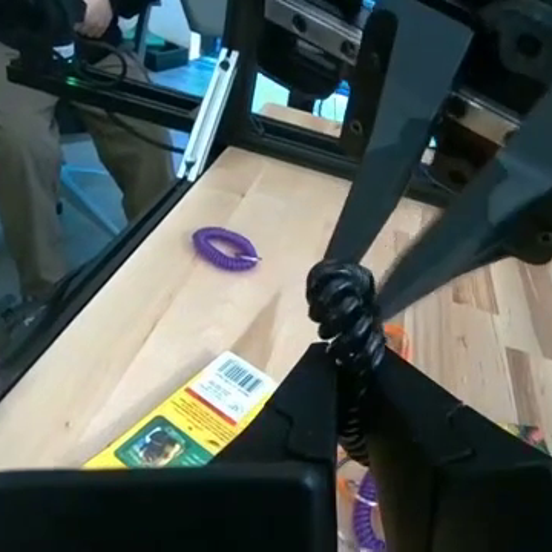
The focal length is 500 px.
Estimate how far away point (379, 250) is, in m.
0.487
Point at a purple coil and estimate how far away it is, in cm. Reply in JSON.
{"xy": [239, 262], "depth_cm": 41.2}
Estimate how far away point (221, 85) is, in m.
0.527
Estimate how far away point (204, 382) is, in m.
0.303
